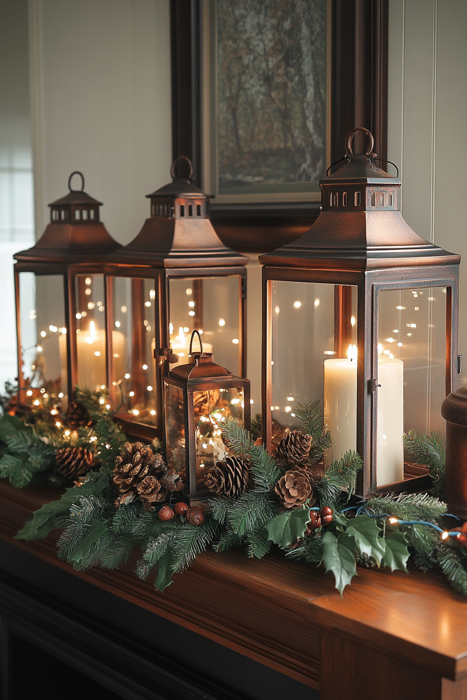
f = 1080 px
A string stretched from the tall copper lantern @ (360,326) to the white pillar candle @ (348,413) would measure 0.11 m.
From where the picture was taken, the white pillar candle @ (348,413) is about 1.25 m away.
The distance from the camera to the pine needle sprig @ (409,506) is 1.19 m.
